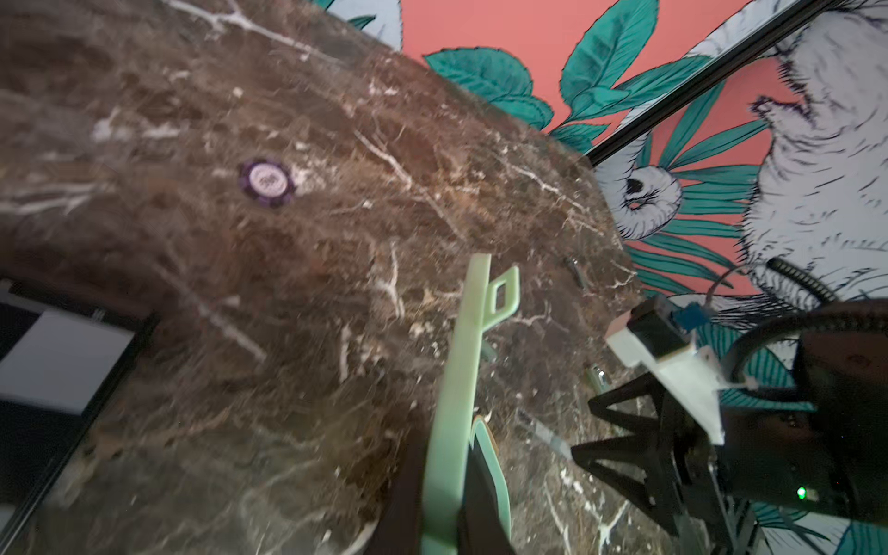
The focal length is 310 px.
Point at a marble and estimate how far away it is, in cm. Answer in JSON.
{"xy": [238, 452], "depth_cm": 17.8}
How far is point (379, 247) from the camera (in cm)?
29.1
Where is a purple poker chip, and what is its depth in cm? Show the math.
Position in the image: (266, 183)
Opposite edges: (260, 203), (273, 161)
Size in the image = sqrt((273 - 260)**2 + (203 - 161)**2) = 44 px
Real size ~ 3.7 cm
Depth = focal length * real size / size in the image = 310 * 3.7 / 44 = 26.1 cm
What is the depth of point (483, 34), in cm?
48.3
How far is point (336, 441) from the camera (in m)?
0.209
